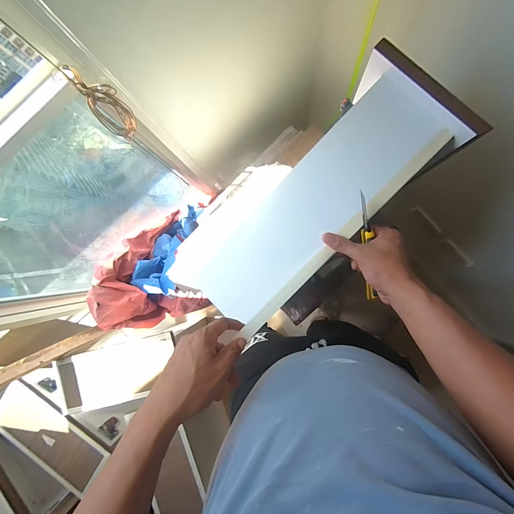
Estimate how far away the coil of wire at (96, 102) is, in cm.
45.7
